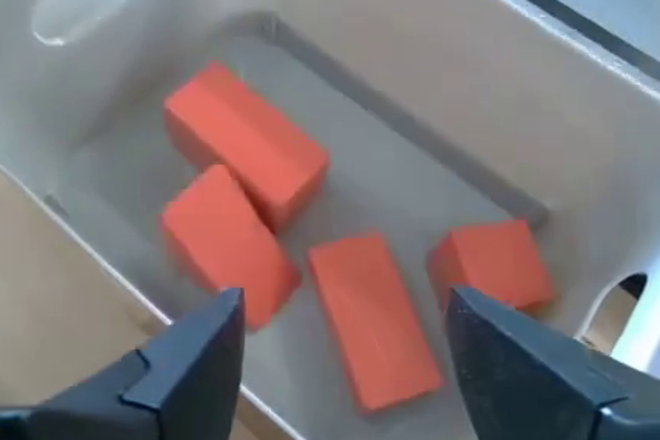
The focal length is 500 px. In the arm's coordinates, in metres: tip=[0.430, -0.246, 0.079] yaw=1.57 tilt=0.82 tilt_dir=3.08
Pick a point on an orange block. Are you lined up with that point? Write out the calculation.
Orange block: pixel (391, 366)
Spot straight below the gripper: (315, 375)
Error right in the picture: about 0.024 m
Error up in the picture: about -0.001 m
Picture right, in the arm's axes = (cos(yaw), sin(yaw)) = (cos(1.57), sin(1.57)) = (0.001, 1.000)
Picture up, in the arm's axes = (-sin(yaw), cos(yaw)) = (-1.000, 0.001)
Move = error right * picture right + error up * picture up = 0.024 * (0.001, 1.000) + (-0.001) * (-1.000, 0.001) = (0.001, 0.024) m
New position = tip + move = (0.430, -0.246) + (0.001, 0.024) = (0.431, -0.222) m
Distance to move = sqrt(0.001^2 + 0.024^2) = 0.024 m
Lined up (within 0.02 m)? 0.024 >= 0.02, so no
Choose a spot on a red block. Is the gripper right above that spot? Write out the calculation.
Red block: pixel (226, 250)
Spot straight below the gripper: (315, 375)
Error right in the picture: about -0.033 m
Error up in the picture: about 0.034 m
Picture right, in the arm's axes = (cos(yaw), sin(yaw)) = (cos(1.57), sin(1.57)) = (0.001, 1.000)
Picture up, in the arm's axes = (-sin(yaw), cos(yaw)) = (-1.000, 0.001)
Move = error right * picture right + error up * picture up = -0.033 * (0.001, 1.000) + 0.034 * (-1.000, 0.001) = (-0.034, -0.033) m
New position = tip + move = (0.430, -0.246) + (-0.034, -0.033) = (0.396, -0.279) m
Distance to move = sqrt((-0.034)^2 + (-0.033)^2) = 0.047 m
Lined up (within 0.02 m)? 0.047 >= 0.02, so no
